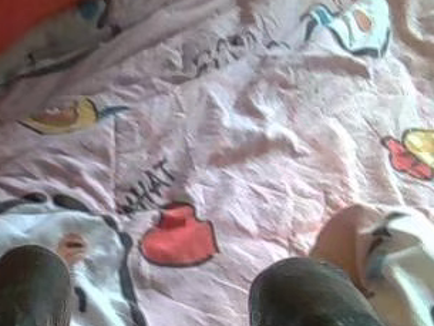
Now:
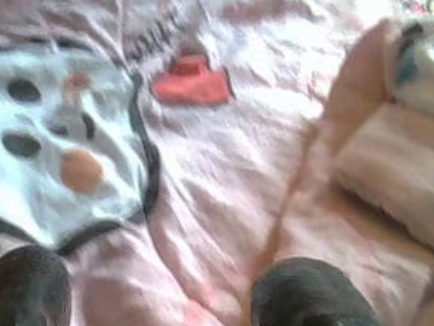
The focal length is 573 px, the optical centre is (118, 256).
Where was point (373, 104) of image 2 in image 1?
hidden
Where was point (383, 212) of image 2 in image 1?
out of view
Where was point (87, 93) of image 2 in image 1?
[79, 260]
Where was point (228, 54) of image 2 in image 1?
[214, 203]
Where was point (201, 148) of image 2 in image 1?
[186, 314]
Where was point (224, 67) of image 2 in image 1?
[209, 221]
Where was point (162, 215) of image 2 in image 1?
out of view
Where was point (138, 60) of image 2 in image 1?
[129, 214]
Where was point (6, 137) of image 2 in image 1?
hidden
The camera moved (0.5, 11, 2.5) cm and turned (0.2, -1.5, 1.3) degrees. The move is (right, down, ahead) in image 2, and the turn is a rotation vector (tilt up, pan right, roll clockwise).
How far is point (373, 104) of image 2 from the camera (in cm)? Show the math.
In image 1: hidden, so can't triangulate
Depth by eye ~ 33.7 cm
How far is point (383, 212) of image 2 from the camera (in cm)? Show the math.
In image 1: out of view, so can't triangulate
Depth by eye ~ 28.6 cm
